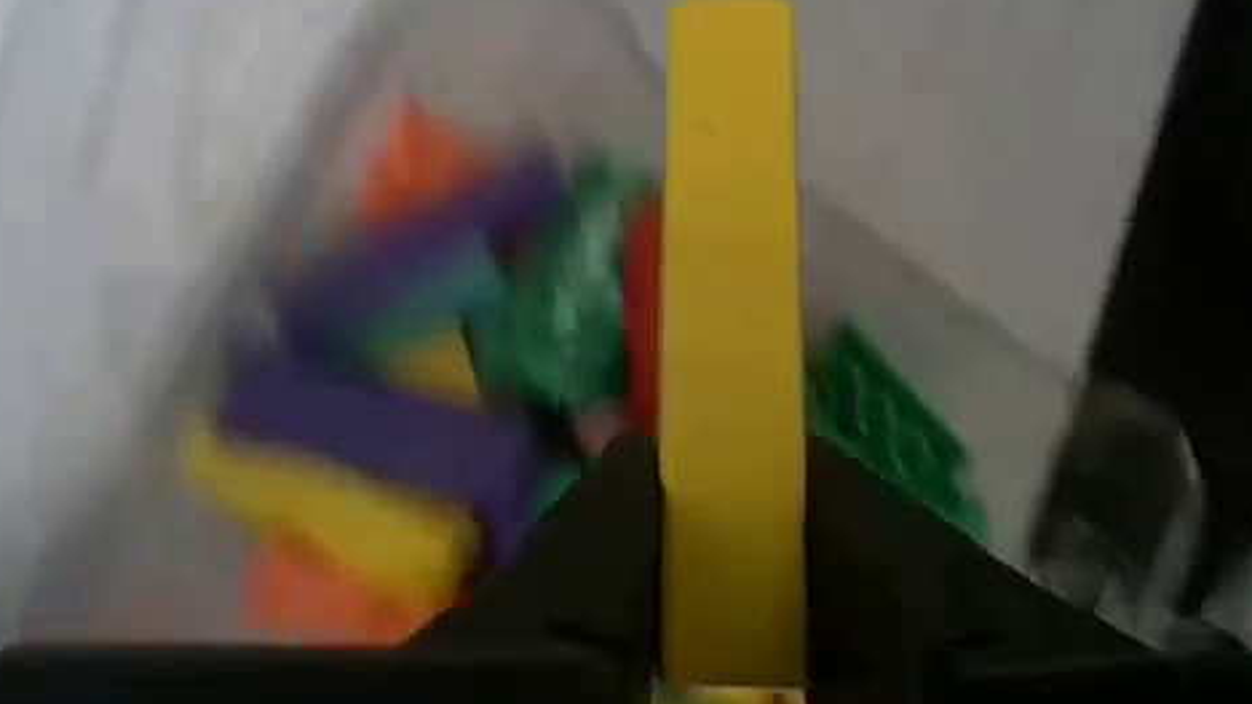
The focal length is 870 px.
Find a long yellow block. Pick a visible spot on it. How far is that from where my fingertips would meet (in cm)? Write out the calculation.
Where the fingertips would meet: at (689, 479), depth ≈ 11.0 cm
Long yellow block: at (728, 226), depth ≈ 9.0 cm
Ahead = object depth - fingertip depth = 9.0 - 11.0 = -2.0 cm
Right of the fingertips ≈ 0.2 cm
Down from the fingertips ≈ -3.0 cm
Straight-line distance = √(ahead² + right² + down²) = √((-2.0)² + 0.2² + (-3.0)²) = 3.6 cm
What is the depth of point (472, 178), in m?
0.233
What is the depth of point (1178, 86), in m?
0.372
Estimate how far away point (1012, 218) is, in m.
0.347
